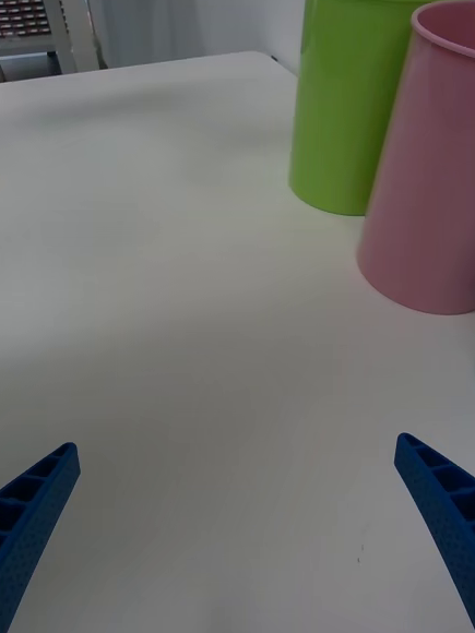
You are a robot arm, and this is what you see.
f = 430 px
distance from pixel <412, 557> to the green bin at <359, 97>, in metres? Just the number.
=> 0.405
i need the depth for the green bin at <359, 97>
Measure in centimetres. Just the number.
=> 43.0
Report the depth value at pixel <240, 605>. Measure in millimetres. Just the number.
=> 249
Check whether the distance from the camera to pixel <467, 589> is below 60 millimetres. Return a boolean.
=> False
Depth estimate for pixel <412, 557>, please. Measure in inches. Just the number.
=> 10.6
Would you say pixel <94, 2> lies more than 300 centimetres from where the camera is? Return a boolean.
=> False
